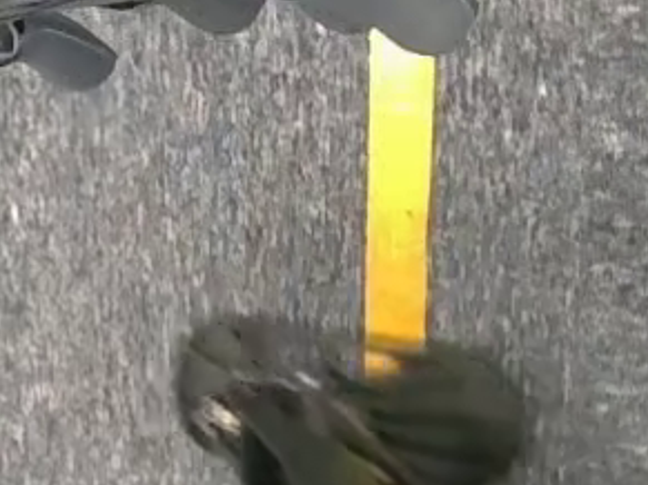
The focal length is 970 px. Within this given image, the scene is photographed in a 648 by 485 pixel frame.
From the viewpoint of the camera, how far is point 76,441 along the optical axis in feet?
1.68

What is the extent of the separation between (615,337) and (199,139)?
0.690 ft

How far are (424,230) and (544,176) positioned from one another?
5.7 centimetres

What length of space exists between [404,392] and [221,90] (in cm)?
16.6

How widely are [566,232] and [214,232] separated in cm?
16.4

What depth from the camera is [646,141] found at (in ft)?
1.34

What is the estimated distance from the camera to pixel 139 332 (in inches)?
19.36

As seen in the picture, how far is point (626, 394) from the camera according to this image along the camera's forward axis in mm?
424

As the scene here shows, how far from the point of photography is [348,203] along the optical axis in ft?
1.48

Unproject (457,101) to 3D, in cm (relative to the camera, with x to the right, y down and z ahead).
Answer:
(5.6, -6.1, 43.0)

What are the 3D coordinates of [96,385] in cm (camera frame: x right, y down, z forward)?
(-12.2, 7.7, 50.3)

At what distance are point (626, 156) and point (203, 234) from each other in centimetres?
19.6

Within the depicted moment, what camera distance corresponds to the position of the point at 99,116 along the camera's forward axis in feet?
1.59

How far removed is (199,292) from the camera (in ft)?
1.57

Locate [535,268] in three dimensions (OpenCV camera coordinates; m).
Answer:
(0.090, 0.011, 0.429)

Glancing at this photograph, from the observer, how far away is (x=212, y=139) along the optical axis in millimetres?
467

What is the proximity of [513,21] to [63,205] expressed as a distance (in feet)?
0.79

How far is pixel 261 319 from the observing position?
0.47m
